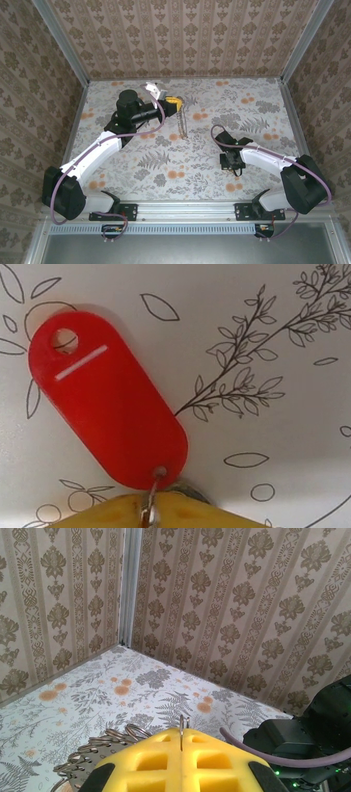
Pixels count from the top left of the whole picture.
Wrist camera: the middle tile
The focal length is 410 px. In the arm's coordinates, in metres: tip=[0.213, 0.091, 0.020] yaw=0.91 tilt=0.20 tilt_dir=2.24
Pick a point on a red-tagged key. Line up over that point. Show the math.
Red-tagged key: at (107, 403)
Going straight down, the gripper lands at: (146, 490)
Offset right in the picture ~ -0.008 m
Offset up in the picture ~ 0.024 m
Picture right, in the arm's axes = (cos(yaw), sin(yaw)) = (cos(0.91), sin(0.91)) = (0.614, 0.790)
Picture up, in the arm's axes = (-sin(yaw), cos(yaw)) = (-0.790, 0.614)
Move = offset right * picture right + offset up * picture up = -0.008 * (0.614, 0.790) + 0.024 * (-0.790, 0.614) = (-0.024, 0.008) m
New position = tip + move = (0.213, 0.091) + (-0.024, 0.008) = (0.189, 0.099) m
Distance to move = sqrt((-0.024)**2 + 0.008**2) = 0.025 m
Lined up before the move (within 0.02 m)? 0.025 >= 0.02, so no
